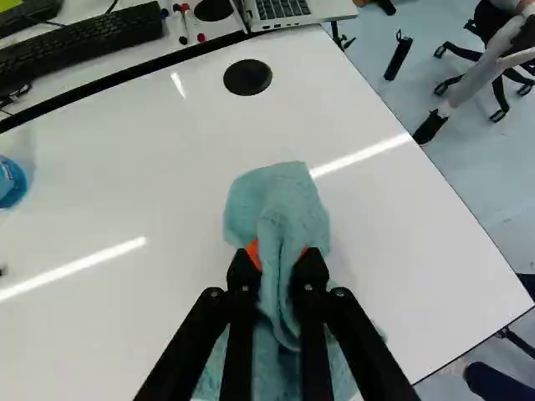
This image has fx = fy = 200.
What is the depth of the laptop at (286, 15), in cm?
40.3
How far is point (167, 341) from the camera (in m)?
0.23
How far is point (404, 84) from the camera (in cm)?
137.1
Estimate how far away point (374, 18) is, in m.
1.58
